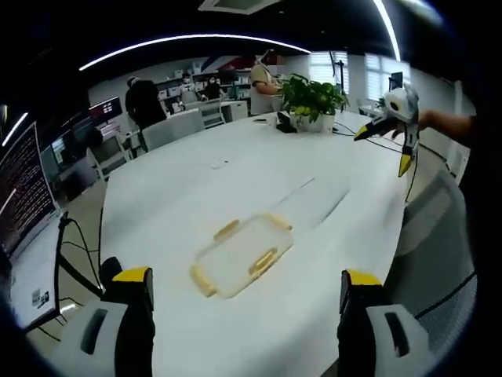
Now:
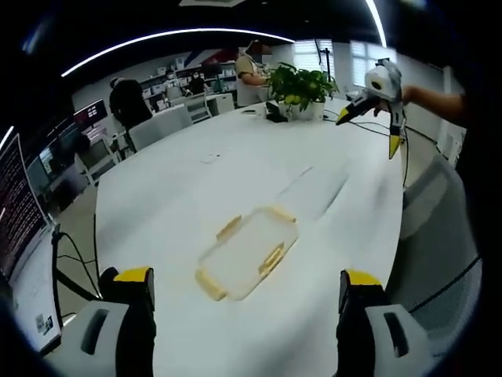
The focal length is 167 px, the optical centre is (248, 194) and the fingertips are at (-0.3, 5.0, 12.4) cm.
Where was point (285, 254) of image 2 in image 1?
[279, 258]
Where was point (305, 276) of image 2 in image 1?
[295, 281]
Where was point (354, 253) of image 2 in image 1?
[348, 263]
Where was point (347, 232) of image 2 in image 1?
[343, 242]
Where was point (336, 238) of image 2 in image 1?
[331, 247]
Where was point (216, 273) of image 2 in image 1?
[210, 271]
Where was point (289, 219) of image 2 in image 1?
[286, 226]
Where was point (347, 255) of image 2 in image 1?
[341, 264]
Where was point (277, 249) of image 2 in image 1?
[269, 253]
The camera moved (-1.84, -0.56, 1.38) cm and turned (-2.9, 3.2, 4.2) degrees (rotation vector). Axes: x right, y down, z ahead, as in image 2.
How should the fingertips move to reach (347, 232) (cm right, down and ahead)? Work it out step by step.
Match in image 1: (343, 242)
Lens distortion: too large to triangulate
Depth by eye ≈ 27.0 cm
Right of the camera ≈ 18.9 cm
Down from the camera ≈ 7.2 cm
Offset = (right, down, depth) − fingertips = (18.9, 7.2, 27.0) − (-0.3, 5.0, 12.4) = (19.2, 2.2, 14.6) cm
Would closing now pinch that exact spot? no
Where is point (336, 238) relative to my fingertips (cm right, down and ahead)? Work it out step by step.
Match in image 1: (331, 247)
Lens distortion: too large to triangulate
Depth by eye ≈ 26.6 cm
Right of the camera ≈ 16.2 cm
Down from the camera ≈ 8.0 cm
Offset = (right, down, depth) − fingertips = (16.2, 8.0, 26.6) − (-0.3, 5.0, 12.4) = (16.5, 3.0, 14.2) cm
Would closing now pinch that exact spot? no
